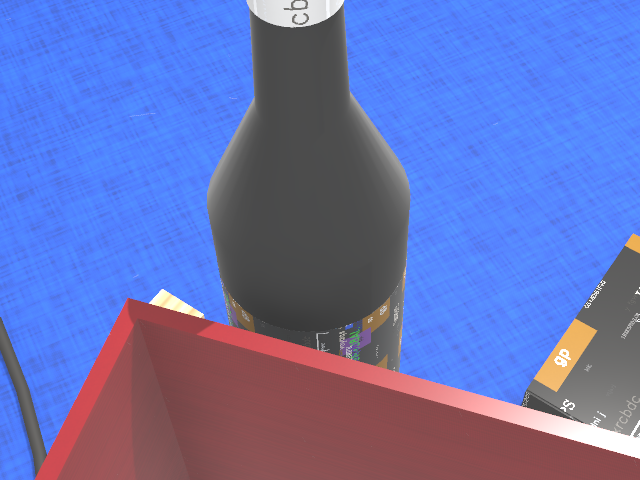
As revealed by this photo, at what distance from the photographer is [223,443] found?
0.456 metres

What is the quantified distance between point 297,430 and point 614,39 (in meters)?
0.403

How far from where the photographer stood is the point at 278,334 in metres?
0.409

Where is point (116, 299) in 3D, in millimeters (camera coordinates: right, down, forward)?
(-114, 33, 593)

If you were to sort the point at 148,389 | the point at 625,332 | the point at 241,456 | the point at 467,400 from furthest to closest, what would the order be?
the point at 625,332 → the point at 241,456 → the point at 148,389 → the point at 467,400

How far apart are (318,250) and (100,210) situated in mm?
293

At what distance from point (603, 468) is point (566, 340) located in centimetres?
19.1

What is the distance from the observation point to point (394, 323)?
43.5 cm

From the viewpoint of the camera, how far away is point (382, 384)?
0.367 m

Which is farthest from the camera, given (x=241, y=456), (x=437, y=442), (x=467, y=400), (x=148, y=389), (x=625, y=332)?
(x=625, y=332)

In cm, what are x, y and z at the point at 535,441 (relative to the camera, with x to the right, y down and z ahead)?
(7.4, 6.9, 36.2)

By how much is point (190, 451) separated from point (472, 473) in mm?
139

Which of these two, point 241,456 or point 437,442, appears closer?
point 437,442

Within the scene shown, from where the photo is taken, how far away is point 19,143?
0.662 m

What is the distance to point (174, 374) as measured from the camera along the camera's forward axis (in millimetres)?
415

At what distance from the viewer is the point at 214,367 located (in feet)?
1.306

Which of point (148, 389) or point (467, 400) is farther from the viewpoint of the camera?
point (148, 389)

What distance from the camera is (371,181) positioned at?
366mm

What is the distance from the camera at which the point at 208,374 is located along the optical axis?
405 mm

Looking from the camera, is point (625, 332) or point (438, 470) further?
point (625, 332)

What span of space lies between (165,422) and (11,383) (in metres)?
0.153

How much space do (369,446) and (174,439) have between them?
0.101 m

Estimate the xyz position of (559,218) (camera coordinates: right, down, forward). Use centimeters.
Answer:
(13.9, -1.2, 61.6)
